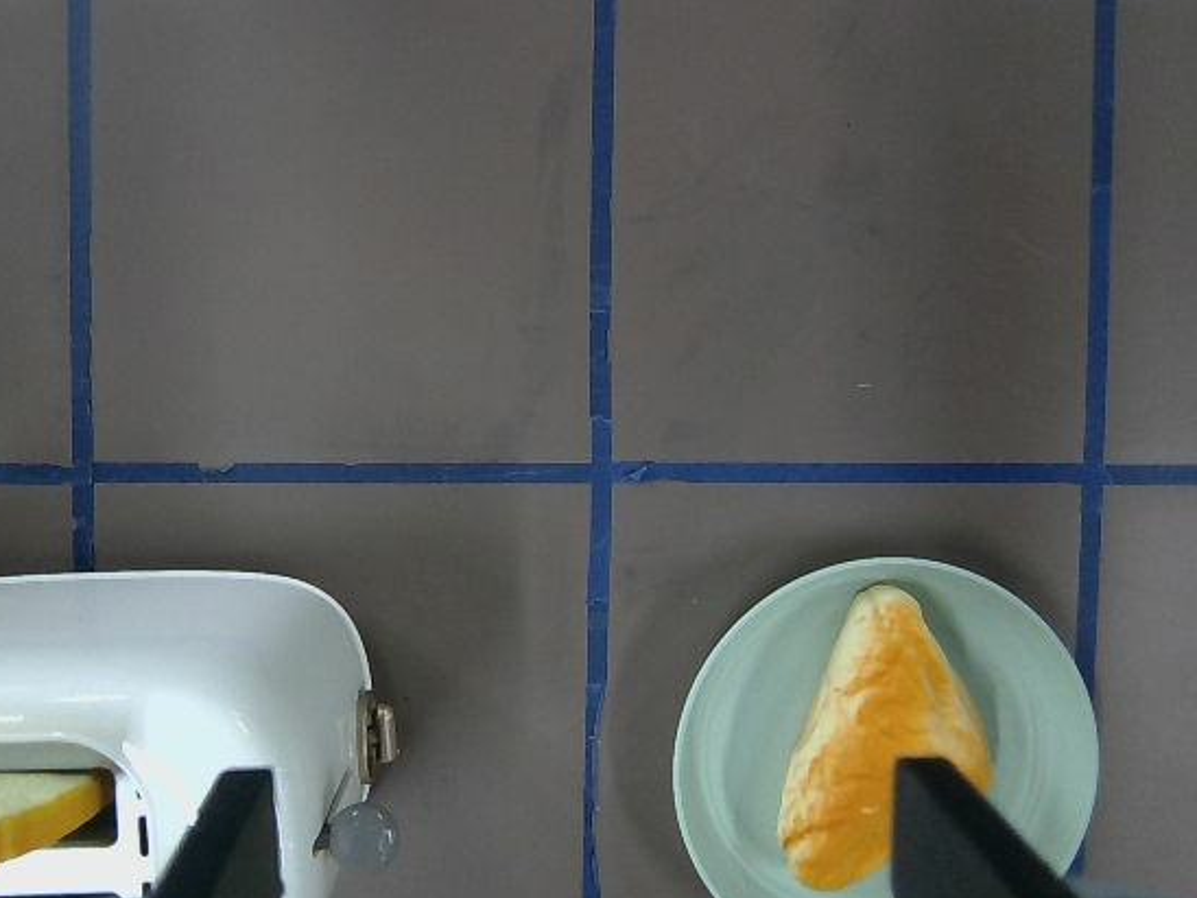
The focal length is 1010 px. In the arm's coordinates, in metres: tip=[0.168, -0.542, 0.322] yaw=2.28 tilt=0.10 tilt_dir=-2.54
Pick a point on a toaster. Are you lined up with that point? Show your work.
Toaster: pixel (62, 702)
Where the gripper would land: (524, 542)
Error right in the image ≈ -0.152 m
Error up in the image ≈ -0.029 m
Image right, in the arm's axes = (cos(yaw), sin(yaw)) = (cos(2.28), sin(2.28)) = (-0.651, 0.759)
Image up, in the arm's axes = (-sin(yaw), cos(yaw)) = (-0.759, -0.651)
Move = error right × image right + error up × image up = -0.152 × (-0.651, 0.759) + (-0.029) × (-0.759, -0.651) = (0.121, -0.096) m
Target = tip + move = (0.168, -0.542) + (0.121, -0.096) = (0.289, -0.638) m
Distance to move = √(0.121² + (-0.096)²) = 0.154 m
Lined up (within 0.02 m)? 0.154 ≥ 0.02, so no
